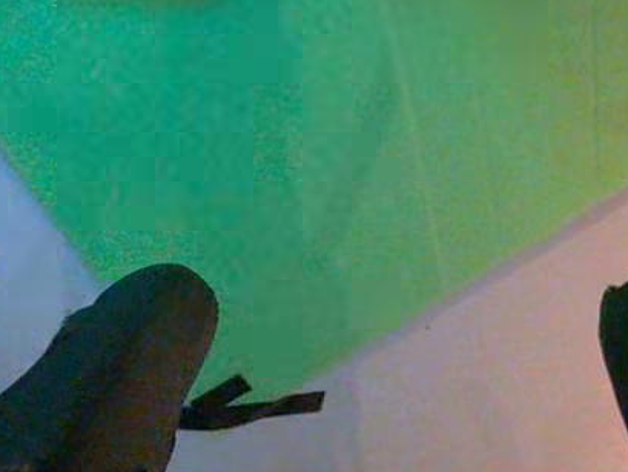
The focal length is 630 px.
Prompt: Looking at this photo, what's the depth of point 588,88? Round it. Say it as you would aloud.
Response: thirty-two centimetres

Prompt: Which lies at a shorter distance from the camera: point 533,191 or point 118,239?
Response: point 118,239

Prompt: Depth to point 383,97, please. Round it. Say it as you would aloud.
Response: twenty-seven centimetres

Prompt: What depth would a depth sensor at the camera report for point 226,102? Round it. Say it as you would aloud.
Response: twenty-four centimetres

